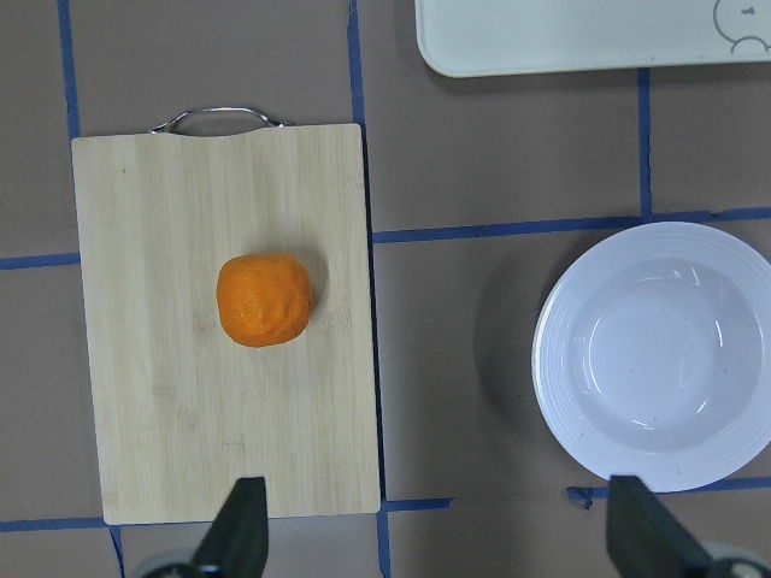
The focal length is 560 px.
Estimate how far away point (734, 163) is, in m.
0.48
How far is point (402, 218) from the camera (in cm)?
47.7
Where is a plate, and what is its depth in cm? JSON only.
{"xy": [652, 355], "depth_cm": 48.6}
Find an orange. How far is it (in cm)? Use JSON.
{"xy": [263, 289], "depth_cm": 41.0}
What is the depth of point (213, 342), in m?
0.48
